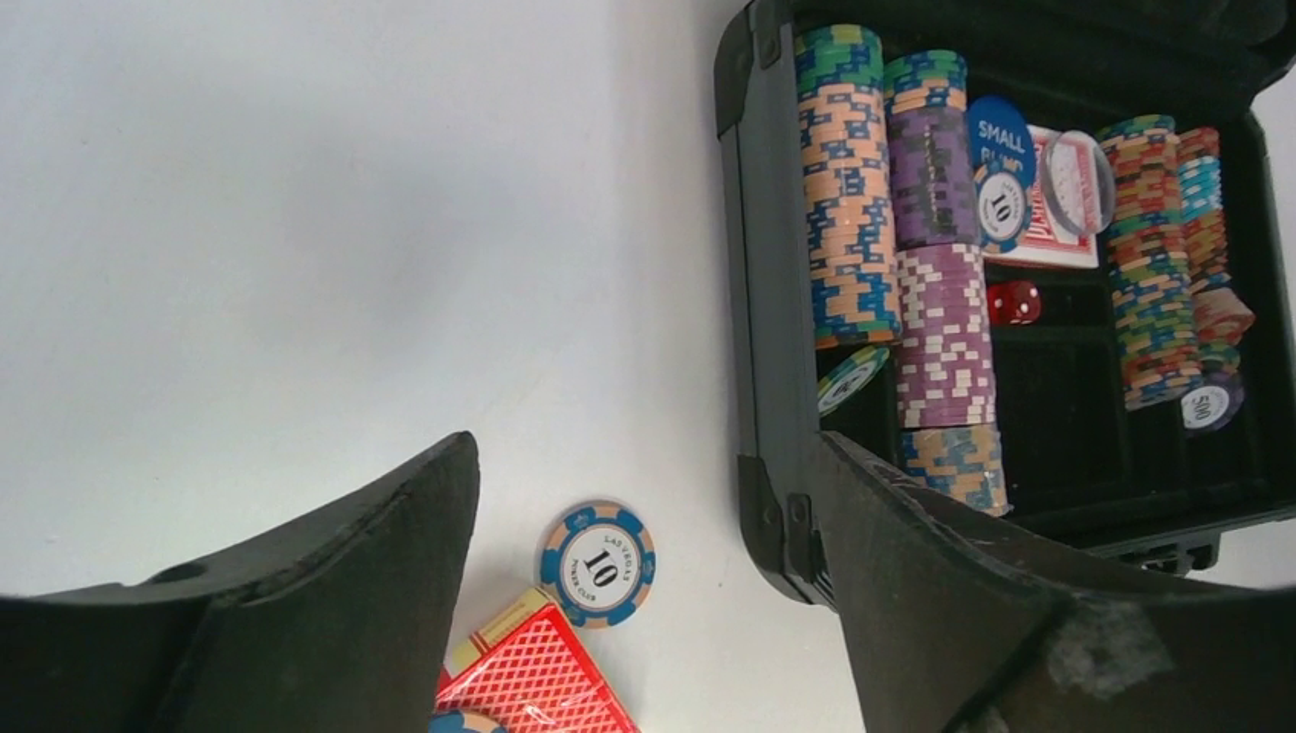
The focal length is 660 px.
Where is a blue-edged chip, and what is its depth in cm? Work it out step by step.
Pixel: (601, 556)
Endpoints: (563, 517), (636, 610)
Span in pixels = √((636 − 563)² + (610 − 517)²) = 118 px
Real span ≈ 4.1 cm
Distance = focal length × real span ÷ span in pixels = 660 × 4.1 ÷ 118 = 22.9 cm
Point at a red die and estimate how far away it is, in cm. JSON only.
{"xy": [1014, 297], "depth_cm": 28.9}
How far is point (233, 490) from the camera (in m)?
0.177
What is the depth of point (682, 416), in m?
0.238
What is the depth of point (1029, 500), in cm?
27.6
